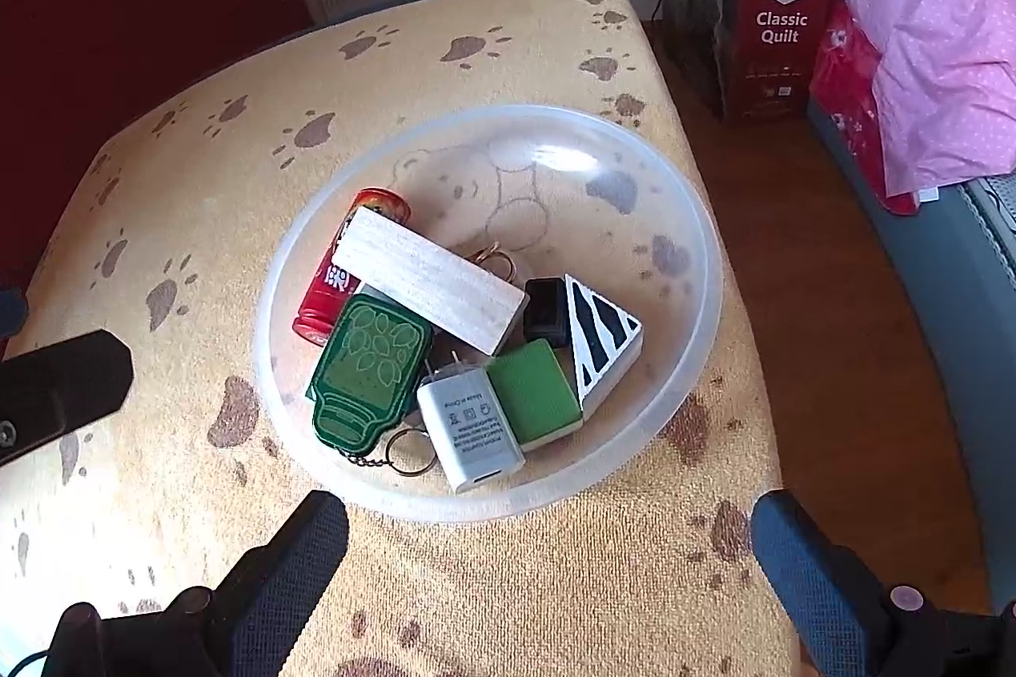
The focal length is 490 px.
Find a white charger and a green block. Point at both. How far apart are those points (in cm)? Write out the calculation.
White charger: at (474, 429), depth ≈ 18.6 cm
Green block: at (538, 393), depth ≈ 20.1 cm
Difference across the image ≈ 2.7 cm
Depth difference = 20.1 - 18.6 = 1.5 cm
Total distance = sqrt(difference across the image^2 + depth difference^2) = sqrt(2.7^2 + 1.5^2) = 3.1 cm
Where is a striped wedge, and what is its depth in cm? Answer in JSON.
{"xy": [602, 337], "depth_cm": 19.7}
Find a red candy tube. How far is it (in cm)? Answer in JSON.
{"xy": [334, 277], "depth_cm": 23.0}
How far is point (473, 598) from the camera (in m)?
0.19
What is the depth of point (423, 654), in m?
0.17
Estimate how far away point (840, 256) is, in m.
1.02
